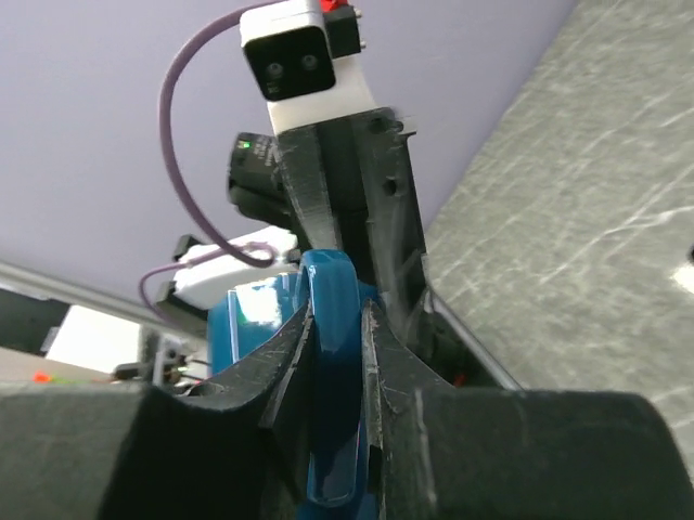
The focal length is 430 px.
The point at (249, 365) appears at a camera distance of 8.8 centimetres.
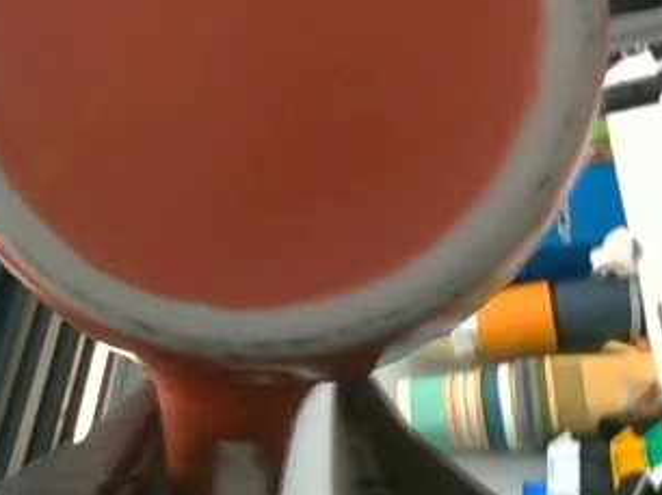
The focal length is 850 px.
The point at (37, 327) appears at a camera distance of 301.1 centimetres.
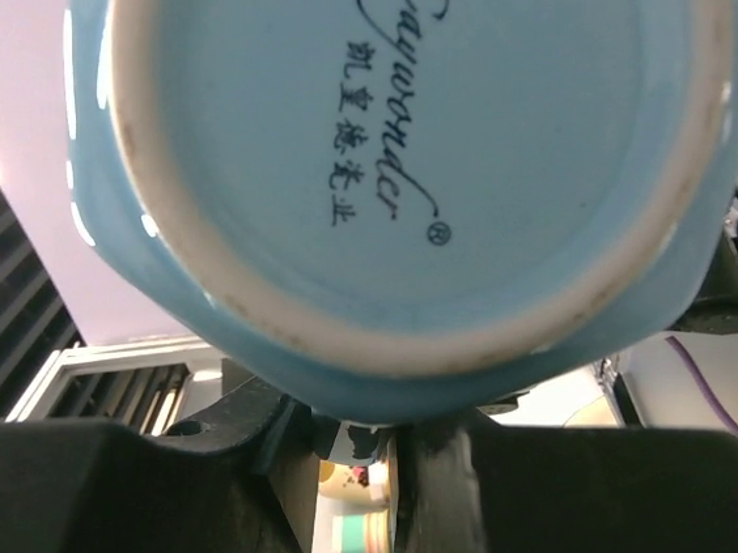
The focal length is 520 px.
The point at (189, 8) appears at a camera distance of 6.7 centimetres.
